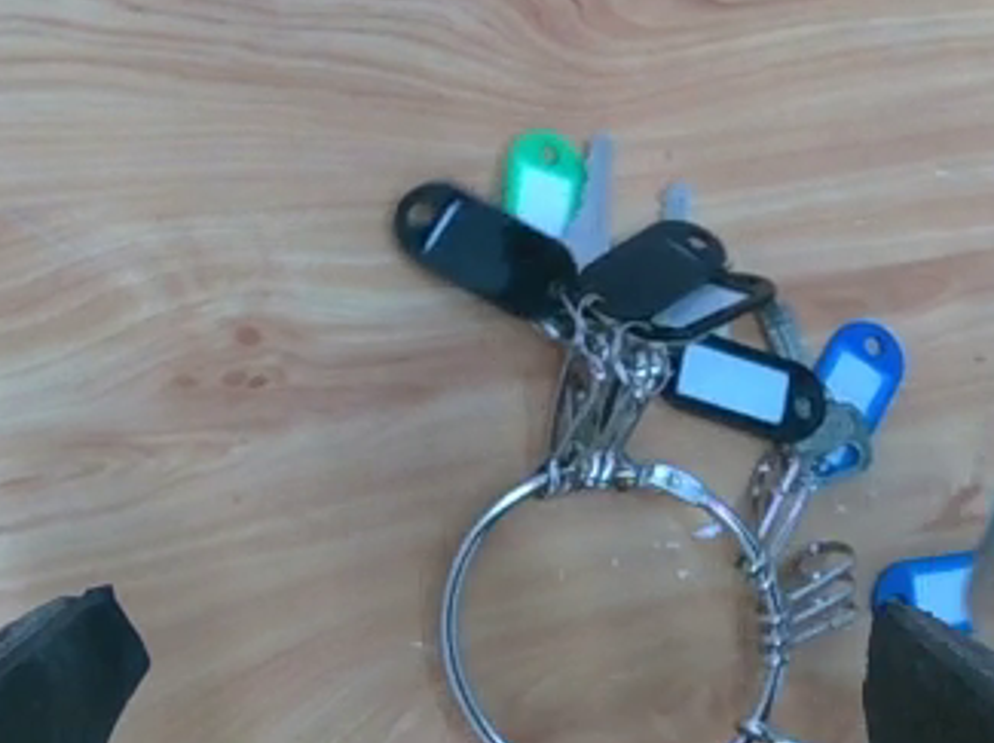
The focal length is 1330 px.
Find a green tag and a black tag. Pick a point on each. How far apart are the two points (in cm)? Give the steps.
Green tag: at (548, 166), depth ≈ 33.4 cm
Black tag: at (457, 230), depth ≈ 32.2 cm
Gap in the image plane ≈ 2.9 cm
Depth gap = 33.4 − 32.2 = 1.2 cm
Total distance = √(gap in the image plane² + depth gap²) = √(2.9² + 1.2²) = 3.1 cm
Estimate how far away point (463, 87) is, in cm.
34.0
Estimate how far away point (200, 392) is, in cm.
31.1
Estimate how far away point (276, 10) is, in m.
0.330
